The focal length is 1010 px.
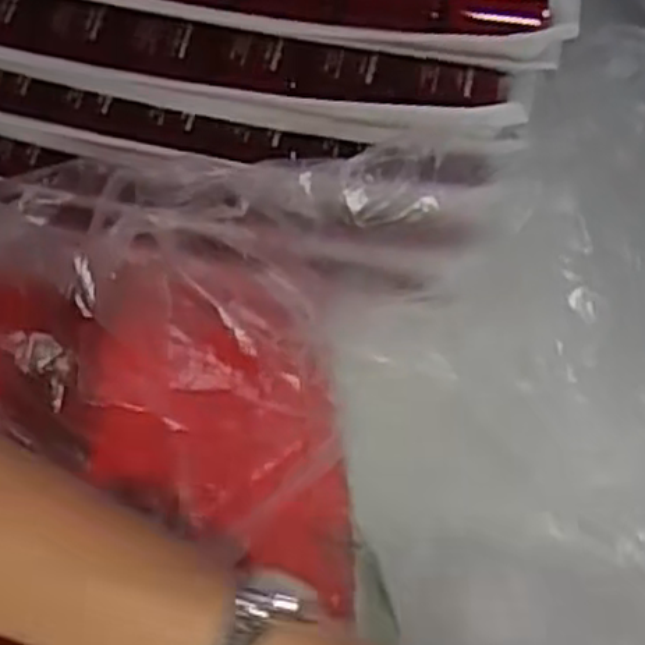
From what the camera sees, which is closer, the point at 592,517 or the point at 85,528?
the point at 85,528

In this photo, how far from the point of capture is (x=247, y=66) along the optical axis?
0.421 meters

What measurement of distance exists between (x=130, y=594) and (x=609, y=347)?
0.246m

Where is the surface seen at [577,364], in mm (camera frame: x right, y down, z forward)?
(110, 17, 456)

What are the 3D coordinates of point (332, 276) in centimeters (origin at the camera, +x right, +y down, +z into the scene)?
(0.4, -2.2, 47.9)

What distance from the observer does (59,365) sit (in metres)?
0.422

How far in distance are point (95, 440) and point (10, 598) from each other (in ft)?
0.373

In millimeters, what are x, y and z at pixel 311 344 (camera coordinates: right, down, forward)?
(-5, 9, 457)

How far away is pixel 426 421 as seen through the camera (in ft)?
1.626

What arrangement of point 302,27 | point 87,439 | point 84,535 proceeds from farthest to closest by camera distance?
point 87,439, point 302,27, point 84,535

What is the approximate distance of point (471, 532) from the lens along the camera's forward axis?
47.7 centimetres

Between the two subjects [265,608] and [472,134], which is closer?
[265,608]

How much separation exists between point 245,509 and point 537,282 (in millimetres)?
162

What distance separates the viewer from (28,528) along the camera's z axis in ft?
1.051

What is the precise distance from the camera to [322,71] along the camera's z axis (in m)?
0.416

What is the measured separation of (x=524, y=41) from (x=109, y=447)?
0.785 feet

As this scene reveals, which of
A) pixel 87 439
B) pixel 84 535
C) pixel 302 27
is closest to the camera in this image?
pixel 84 535

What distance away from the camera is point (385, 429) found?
1.636 feet

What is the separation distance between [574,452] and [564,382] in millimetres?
33

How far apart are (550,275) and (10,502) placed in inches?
9.62

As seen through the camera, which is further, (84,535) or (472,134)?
(472,134)

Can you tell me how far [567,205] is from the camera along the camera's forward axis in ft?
1.393

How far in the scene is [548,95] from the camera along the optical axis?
1.480ft
